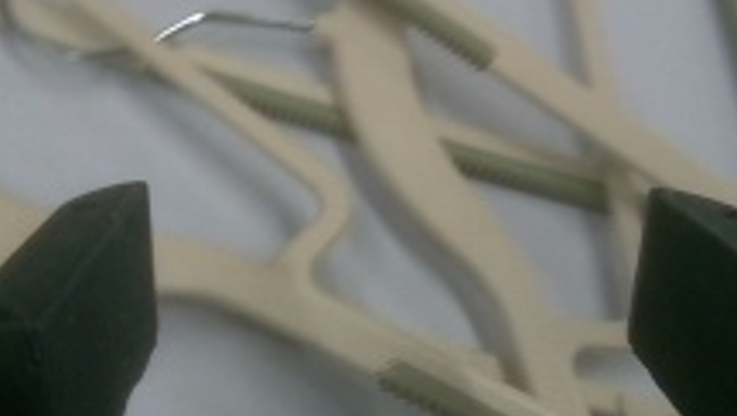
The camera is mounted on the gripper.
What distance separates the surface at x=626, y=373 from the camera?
16.5 centimeters
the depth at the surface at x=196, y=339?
14.8 centimeters
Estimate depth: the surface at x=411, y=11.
19.7 centimeters
